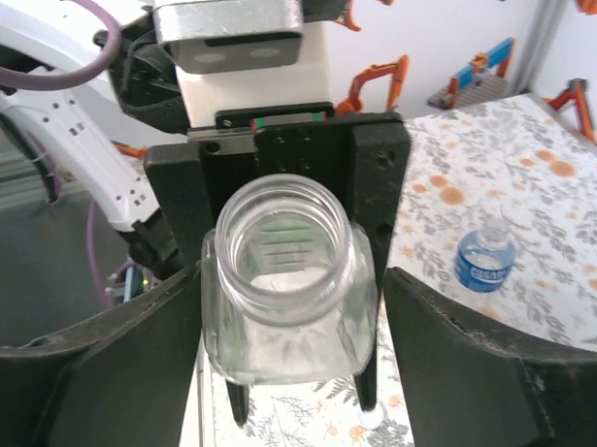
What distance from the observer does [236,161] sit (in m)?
0.157

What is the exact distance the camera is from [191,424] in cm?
46.4

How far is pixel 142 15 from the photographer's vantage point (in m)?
0.267

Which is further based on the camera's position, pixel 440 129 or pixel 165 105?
pixel 440 129

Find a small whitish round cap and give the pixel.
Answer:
(369, 418)

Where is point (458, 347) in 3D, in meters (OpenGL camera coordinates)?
(0.034, -0.027, -0.081)

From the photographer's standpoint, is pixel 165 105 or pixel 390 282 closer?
pixel 390 282

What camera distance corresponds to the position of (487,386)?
6.8 centimetres

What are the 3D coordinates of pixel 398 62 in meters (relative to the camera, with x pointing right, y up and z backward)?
(0.203, 0.327, -0.771)

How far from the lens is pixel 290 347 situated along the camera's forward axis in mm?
113

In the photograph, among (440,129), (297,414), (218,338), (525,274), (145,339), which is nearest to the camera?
(145,339)

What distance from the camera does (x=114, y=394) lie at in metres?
0.076

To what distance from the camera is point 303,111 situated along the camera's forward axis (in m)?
0.155

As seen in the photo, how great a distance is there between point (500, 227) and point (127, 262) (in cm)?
55.4

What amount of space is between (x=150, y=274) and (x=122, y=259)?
8.4 cm

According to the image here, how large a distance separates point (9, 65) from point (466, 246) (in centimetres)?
50.1

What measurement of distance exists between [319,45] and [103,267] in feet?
2.031

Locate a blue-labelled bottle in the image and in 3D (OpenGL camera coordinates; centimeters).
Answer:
(484, 257), at (20.6, -3.8, -42.0)

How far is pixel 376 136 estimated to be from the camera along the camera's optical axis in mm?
144
